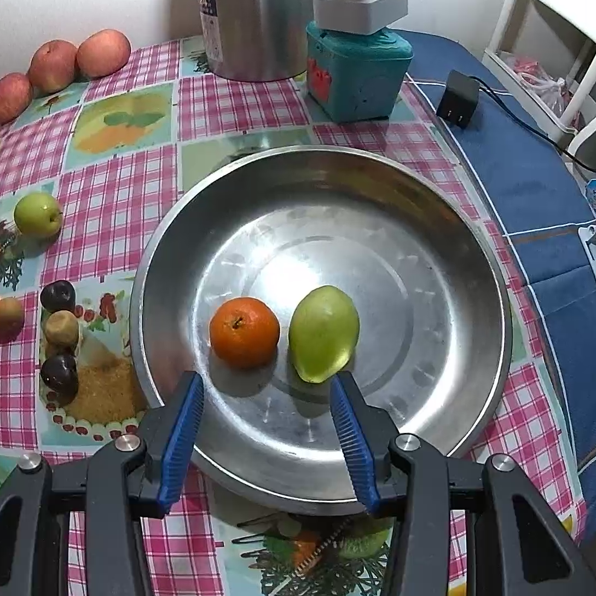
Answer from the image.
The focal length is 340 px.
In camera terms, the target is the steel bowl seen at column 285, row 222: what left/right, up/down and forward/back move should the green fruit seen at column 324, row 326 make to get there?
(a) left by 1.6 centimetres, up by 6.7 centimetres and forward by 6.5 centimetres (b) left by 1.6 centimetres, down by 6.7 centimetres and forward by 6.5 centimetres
(a)
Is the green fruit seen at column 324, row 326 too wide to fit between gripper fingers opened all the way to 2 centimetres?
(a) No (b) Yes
(b)
